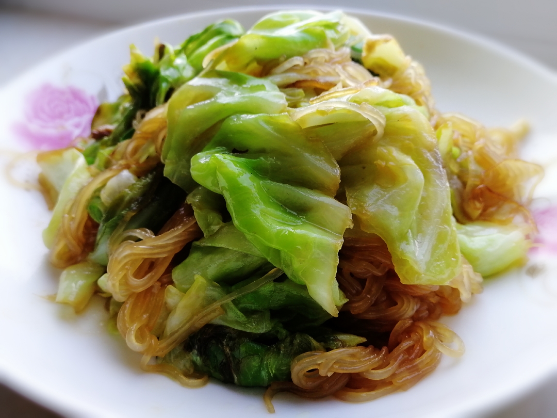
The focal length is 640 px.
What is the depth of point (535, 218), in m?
0.241
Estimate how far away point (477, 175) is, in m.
0.244
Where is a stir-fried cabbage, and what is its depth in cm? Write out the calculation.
Position in the image: (287, 209)
Opposite edges: (45, 193), (533, 221)
Span in the image = √((533 − 45)² + (221 − 193)²) = 489 px
True span ≈ 16.0 cm
Depth = focal length × true span / span in the image = 640 × 16.0 / 489 = 20.9 cm
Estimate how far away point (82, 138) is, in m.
0.281
